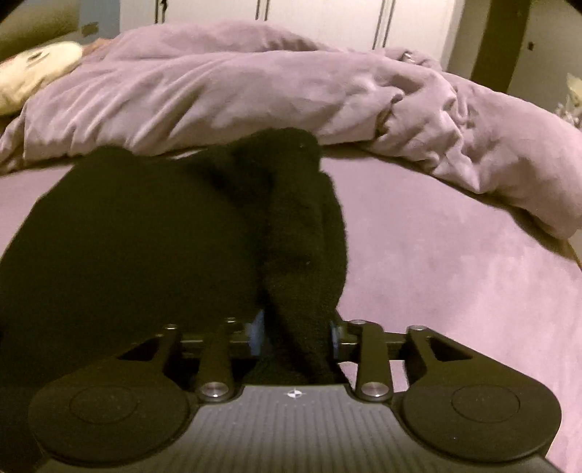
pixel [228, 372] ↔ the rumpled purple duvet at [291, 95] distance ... 33.0 cm
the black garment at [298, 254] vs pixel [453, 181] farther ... Pixel [453, 181]
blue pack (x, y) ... Not in frame
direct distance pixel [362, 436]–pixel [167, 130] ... 38.1 cm
